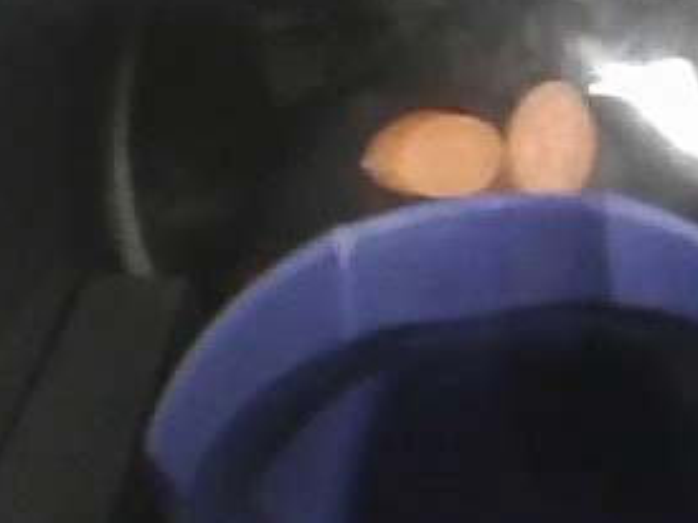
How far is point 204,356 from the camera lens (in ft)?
0.299

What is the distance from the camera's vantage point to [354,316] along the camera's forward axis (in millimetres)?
89

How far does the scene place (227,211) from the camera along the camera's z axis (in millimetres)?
258

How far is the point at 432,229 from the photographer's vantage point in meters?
0.087

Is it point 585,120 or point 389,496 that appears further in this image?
point 585,120

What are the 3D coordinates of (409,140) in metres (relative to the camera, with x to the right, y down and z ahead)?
(0.012, -0.024, 0.247)

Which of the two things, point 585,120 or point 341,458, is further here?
point 585,120

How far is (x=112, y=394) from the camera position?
95mm

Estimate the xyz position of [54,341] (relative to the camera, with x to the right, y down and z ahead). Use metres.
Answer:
(-0.022, 0.006, 0.101)

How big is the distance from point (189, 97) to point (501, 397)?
0.553 feet

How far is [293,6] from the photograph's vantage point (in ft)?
0.798

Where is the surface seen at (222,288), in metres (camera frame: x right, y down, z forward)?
(-0.026, 0.005, 0.263)

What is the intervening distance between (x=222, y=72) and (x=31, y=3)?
42 millimetres

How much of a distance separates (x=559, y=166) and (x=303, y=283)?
0.161 metres

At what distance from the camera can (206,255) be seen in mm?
262

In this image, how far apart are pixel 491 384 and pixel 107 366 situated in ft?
0.094

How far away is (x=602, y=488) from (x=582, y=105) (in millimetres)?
153

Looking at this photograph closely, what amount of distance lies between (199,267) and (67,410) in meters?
0.170

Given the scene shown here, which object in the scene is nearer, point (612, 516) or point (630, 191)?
point (612, 516)

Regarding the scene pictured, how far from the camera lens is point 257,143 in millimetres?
253

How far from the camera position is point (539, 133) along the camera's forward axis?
242 mm
